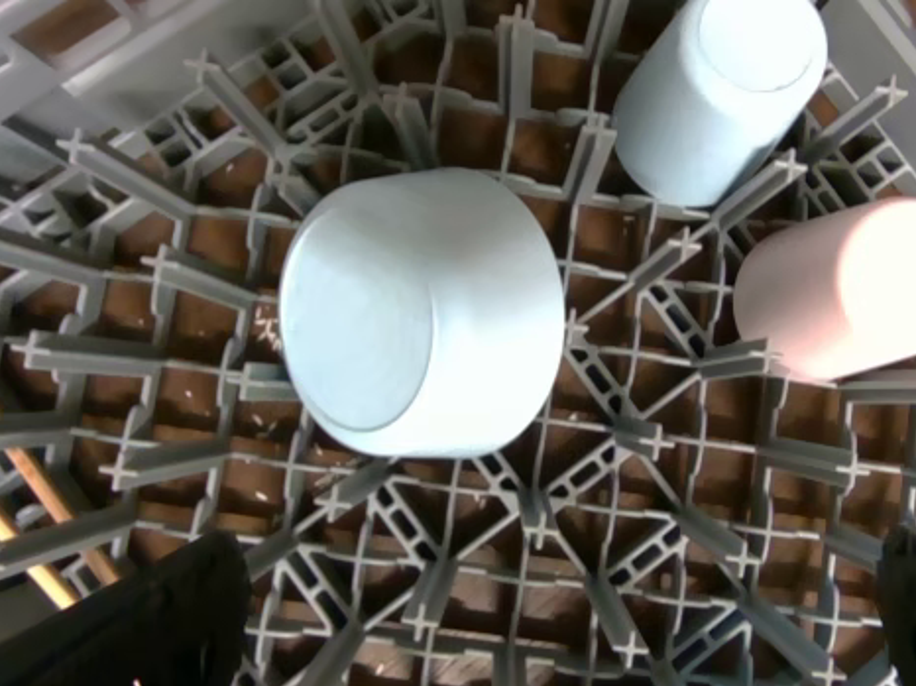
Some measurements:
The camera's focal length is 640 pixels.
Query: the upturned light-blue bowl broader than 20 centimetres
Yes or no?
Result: no
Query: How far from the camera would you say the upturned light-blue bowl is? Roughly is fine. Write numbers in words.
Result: twenty-one centimetres
